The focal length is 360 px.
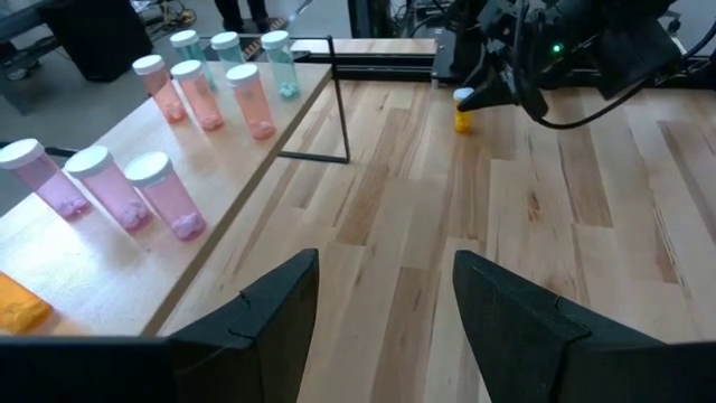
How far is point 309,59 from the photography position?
744 mm

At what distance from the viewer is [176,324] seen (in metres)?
0.373

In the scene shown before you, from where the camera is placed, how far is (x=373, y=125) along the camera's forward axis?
1.889 feet

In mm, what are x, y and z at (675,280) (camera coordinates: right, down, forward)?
(300, 73, 341)

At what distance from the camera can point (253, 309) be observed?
6.7 centimetres

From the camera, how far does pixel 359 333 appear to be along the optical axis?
1.127ft

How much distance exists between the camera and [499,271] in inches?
3.53

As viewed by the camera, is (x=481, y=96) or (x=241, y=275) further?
(x=481, y=96)

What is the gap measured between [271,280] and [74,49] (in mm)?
3613

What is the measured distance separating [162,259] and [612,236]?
0.426 meters

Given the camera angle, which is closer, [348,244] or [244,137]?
[244,137]

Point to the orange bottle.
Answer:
(461,115)

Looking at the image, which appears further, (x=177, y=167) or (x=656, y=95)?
(x=656, y=95)

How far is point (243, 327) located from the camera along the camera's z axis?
0.201ft

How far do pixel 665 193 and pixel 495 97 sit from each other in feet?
0.741

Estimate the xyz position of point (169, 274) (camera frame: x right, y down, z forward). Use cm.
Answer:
(-12.2, 4.5, 23.1)

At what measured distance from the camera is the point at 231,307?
0.068 metres

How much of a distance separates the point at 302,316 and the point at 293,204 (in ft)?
1.312
